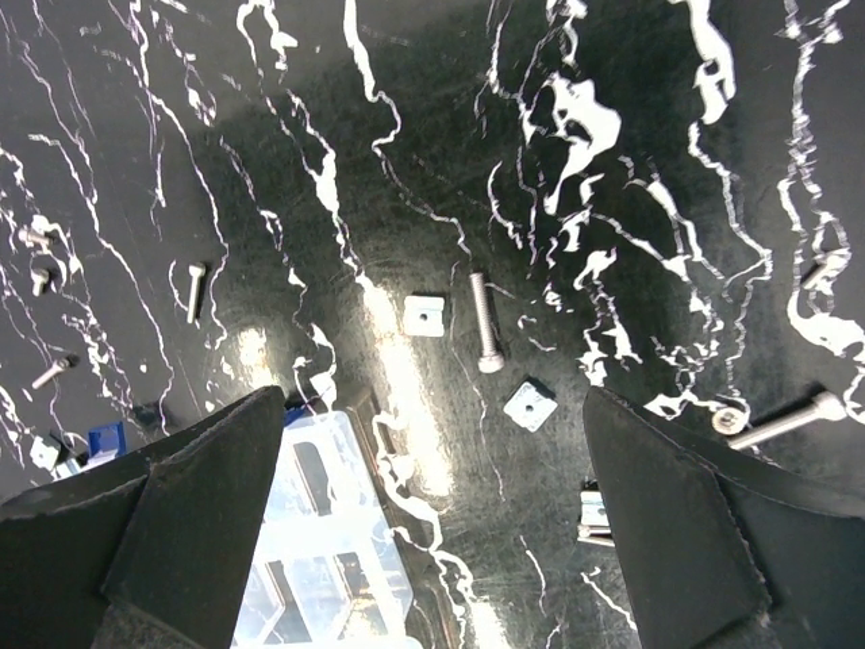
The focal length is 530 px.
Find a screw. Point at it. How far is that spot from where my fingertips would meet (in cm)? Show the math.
Where the fingertips would meet: pixel (431, 399), depth ≈ 14.9 cm
Screw: pixel (491, 361), depth ≈ 25.7 cm
Forward = object depth − fingertip depth = 25.7 − 14.9 = 10.8 cm
Right of the fingertips ≈ 2.8 cm
Down from the fingertips ≈ -0.4 cm
Total distance = √(forward² + right² + down²) = √(10.8² + 2.8² + (-0.4)²) = 11.2 cm
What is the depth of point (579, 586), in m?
0.29
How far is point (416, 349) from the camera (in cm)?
27.7
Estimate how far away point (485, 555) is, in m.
0.30
